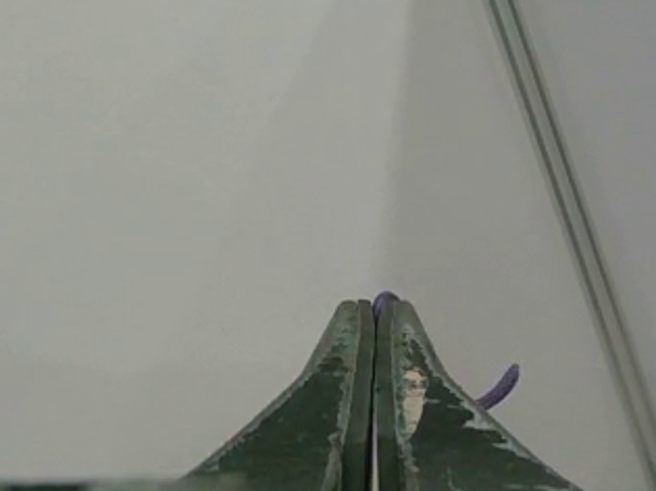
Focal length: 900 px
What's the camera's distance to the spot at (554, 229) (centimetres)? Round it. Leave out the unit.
109
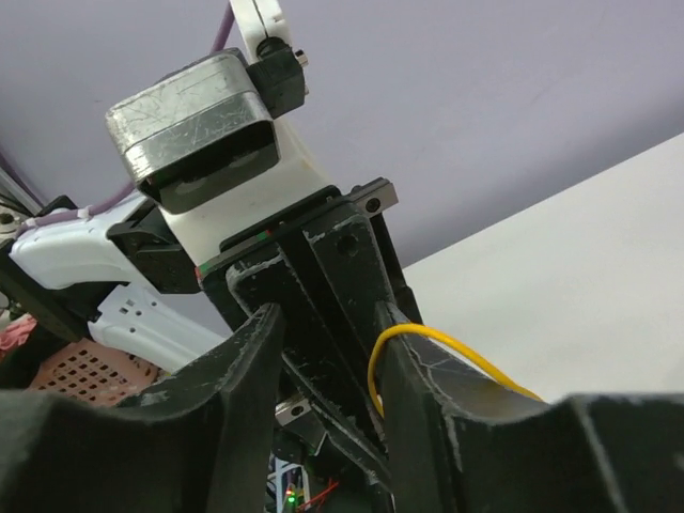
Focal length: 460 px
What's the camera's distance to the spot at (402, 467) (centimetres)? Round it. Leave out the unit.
10
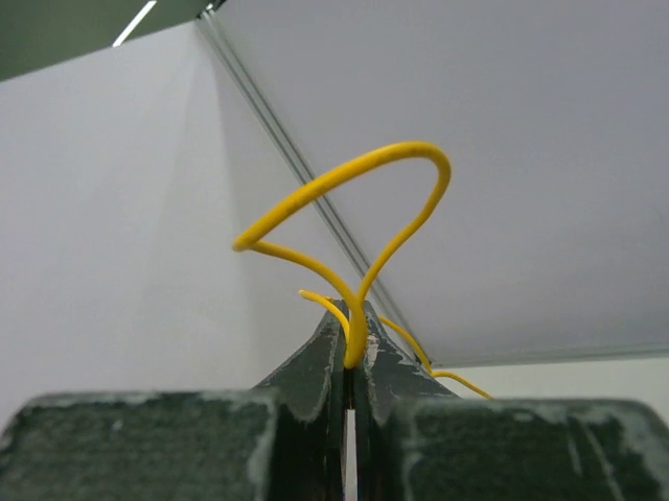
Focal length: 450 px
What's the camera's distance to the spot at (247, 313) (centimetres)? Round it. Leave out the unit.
85
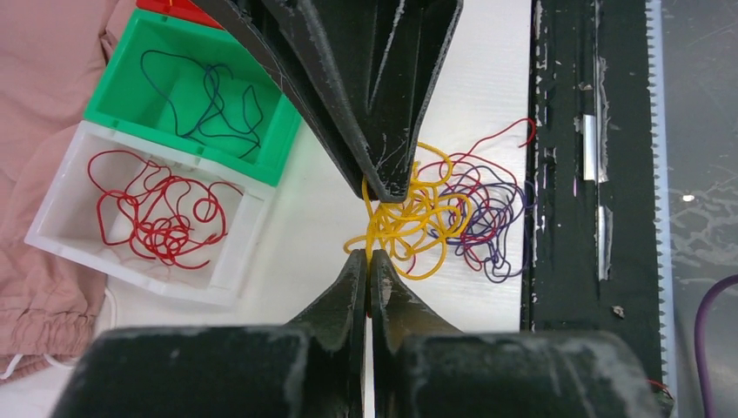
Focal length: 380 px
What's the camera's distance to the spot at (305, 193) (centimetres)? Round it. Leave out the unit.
40
